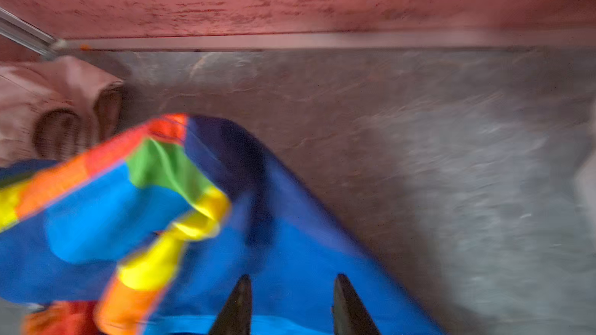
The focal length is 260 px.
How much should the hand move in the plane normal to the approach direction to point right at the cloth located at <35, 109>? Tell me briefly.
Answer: Shift 0.344 m left and 0.030 m down.
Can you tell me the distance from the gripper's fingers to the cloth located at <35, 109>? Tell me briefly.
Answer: The fingertips are 0.443 m from the cloth located at <35, 109>.
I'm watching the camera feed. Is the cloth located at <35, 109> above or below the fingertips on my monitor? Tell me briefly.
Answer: The cloth located at <35, 109> appears above the fingertips in the picture.
